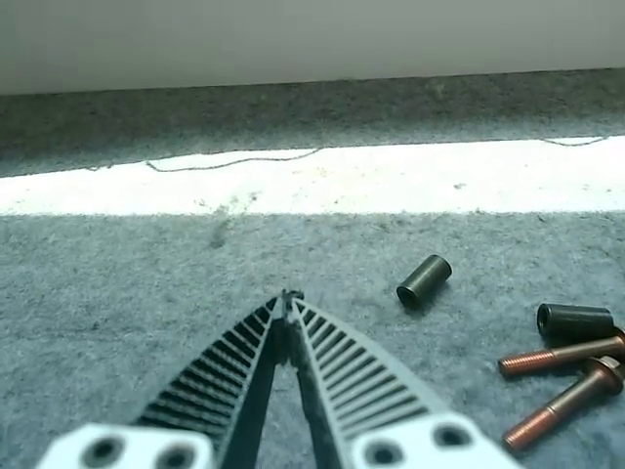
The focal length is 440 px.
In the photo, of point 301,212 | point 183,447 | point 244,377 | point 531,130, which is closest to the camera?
point 183,447

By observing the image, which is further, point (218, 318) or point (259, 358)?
point (218, 318)

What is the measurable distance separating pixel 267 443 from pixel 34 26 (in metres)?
0.447

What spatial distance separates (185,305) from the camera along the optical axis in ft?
0.916

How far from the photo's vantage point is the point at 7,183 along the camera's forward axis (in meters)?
0.373

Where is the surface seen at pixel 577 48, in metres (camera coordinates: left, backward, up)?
(-0.269, -0.446, 0.187)

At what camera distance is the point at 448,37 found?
1.437 ft

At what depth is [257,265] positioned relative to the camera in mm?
298

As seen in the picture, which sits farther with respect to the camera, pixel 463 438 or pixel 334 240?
pixel 334 240

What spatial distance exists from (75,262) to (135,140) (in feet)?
0.475

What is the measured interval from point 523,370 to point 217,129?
0.318 meters

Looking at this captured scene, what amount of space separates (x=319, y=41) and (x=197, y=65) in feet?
0.420

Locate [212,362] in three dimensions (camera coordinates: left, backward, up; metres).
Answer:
(0.023, -0.099, -0.029)

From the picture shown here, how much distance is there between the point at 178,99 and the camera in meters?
0.454

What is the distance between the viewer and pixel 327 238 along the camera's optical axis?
0.311 meters

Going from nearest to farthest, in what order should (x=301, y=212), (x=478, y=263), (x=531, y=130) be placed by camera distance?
1. (x=478, y=263)
2. (x=301, y=212)
3. (x=531, y=130)

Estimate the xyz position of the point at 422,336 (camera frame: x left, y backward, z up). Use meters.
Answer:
(-0.064, -0.256, -0.060)

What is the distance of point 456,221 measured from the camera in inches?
12.50

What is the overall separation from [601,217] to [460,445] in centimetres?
30.3

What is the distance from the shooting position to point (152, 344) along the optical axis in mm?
262

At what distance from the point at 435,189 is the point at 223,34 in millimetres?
261

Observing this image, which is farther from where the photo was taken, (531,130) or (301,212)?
(531,130)

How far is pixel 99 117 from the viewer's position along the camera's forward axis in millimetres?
437
